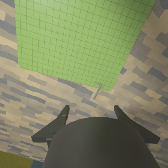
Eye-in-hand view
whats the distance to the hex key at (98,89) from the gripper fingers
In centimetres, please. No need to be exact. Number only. 12
